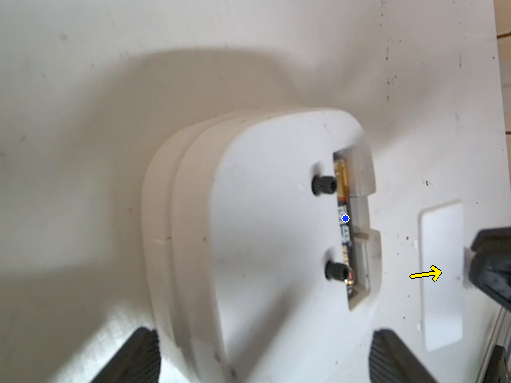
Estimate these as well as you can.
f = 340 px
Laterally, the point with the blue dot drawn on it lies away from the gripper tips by 3 cm to the right.
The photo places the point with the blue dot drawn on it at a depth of 15 cm.
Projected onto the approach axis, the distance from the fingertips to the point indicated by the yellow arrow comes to 16 cm.
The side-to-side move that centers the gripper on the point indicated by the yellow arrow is 15 cm to the right.
